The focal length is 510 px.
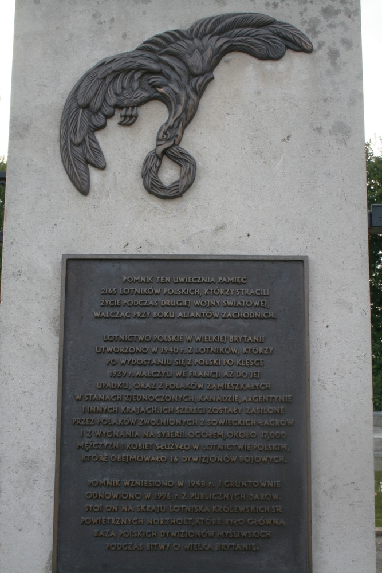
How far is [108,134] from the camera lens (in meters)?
3.79

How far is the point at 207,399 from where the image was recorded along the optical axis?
3.48 m

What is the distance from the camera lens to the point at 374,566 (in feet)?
11.0

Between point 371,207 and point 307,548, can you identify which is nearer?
point 307,548

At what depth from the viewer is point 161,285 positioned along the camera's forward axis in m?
3.62

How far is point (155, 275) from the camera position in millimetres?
3623

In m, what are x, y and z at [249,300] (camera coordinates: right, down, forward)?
(0.41, 0.10, 3.58)

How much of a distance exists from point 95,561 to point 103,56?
352cm

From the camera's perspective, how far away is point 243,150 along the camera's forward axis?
12.3 feet

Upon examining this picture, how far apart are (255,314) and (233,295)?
200 millimetres

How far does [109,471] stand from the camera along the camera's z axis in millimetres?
3396

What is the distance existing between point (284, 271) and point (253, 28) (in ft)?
6.01

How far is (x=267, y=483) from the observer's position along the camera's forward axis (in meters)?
3.37

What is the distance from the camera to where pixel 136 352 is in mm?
3535

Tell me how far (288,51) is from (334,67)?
36 centimetres

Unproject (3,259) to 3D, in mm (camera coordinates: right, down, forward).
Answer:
(-1328, -193, 3639)

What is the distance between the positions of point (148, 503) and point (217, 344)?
113cm

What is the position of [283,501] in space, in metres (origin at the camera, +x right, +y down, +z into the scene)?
(0.60, 1.41, 3.36)

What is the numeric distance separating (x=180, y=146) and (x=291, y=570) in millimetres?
2965
